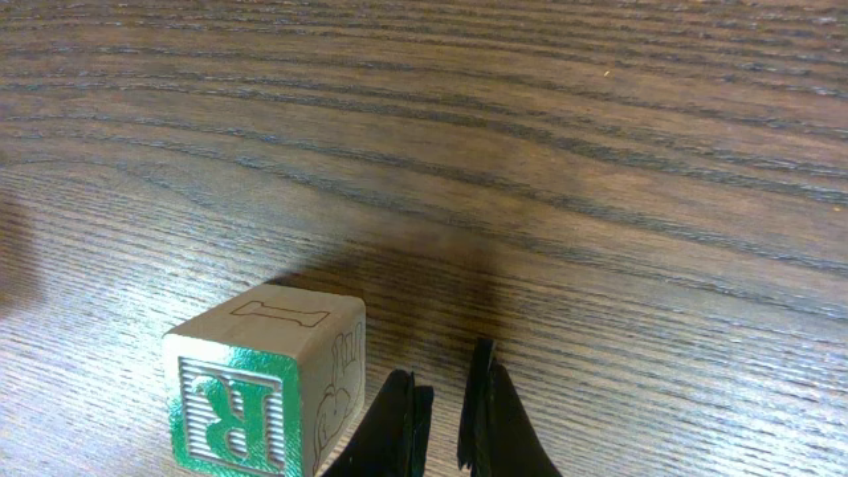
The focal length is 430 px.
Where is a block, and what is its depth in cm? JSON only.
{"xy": [266, 355], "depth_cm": 7.5}
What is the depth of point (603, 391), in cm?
9.2
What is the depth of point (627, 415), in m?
0.092
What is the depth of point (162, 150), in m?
0.110
